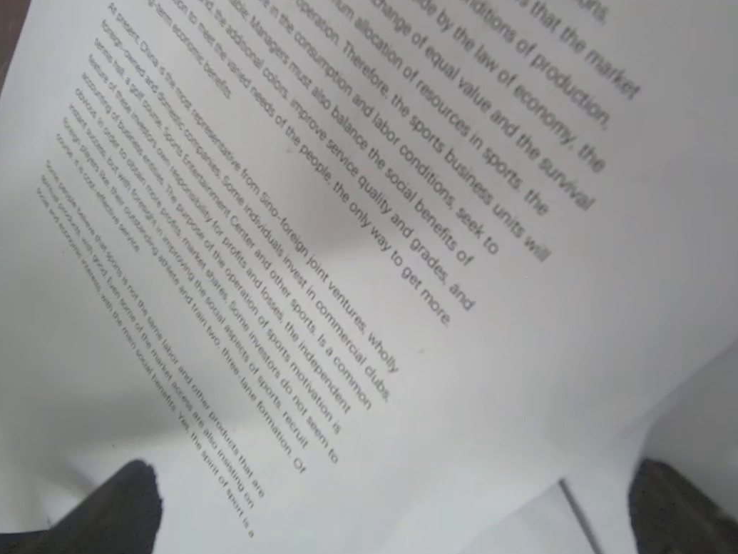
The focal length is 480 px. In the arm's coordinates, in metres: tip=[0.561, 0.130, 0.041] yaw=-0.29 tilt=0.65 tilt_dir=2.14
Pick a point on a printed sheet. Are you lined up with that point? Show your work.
Printed sheet: at (391, 111)
Spot straight below the gripper: (437, 427)
Error right in the picture ~ -0.011 m
Error up in the picture ~ 0.071 m
Picture right, in the arm's axes = (cos(yaw), sin(yaw)) = (cos(-0.29), sin(-0.29)) = (0.958, -0.286)
Picture up, in the arm's axes = (-sin(yaw), cos(yaw)) = (0.286, 0.958)
Move = error right * picture right + error up * picture up = -0.011 * (0.958, -0.286) + 0.071 * (0.286, 0.958) = (0.010, 0.071) m
Goal = tip + move = (0.561, 0.130) + (0.010, 0.071) = (0.571, 0.201) m
Distance to move = sqrt(0.010**2 + 0.071**2) = 0.072 m
Lined up (within 0.02 m)? 0.072 >= 0.02, so no
